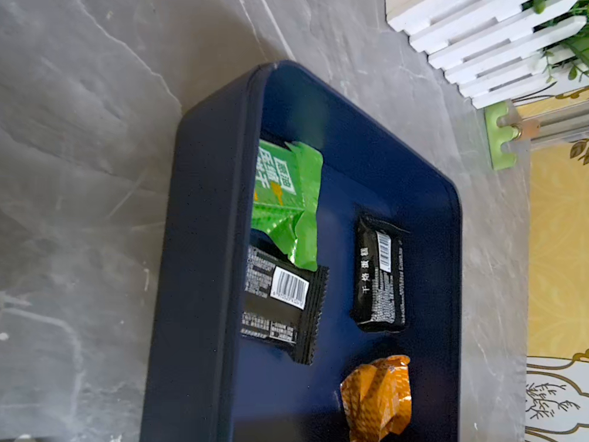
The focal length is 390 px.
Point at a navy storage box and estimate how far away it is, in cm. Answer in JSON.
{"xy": [247, 410], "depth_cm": 20.5}
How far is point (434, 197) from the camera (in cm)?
28.0
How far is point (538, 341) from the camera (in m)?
0.630
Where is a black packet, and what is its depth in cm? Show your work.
Location: (379, 255)
Endpoints: (378, 219), (378, 331)
Size in the image = 331 - 219 = 112 px
True size: about 7.5 cm
Depth = focal length * true size / size in the image = 390 * 7.5 / 112 = 26.1 cm
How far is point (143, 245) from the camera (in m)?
0.170
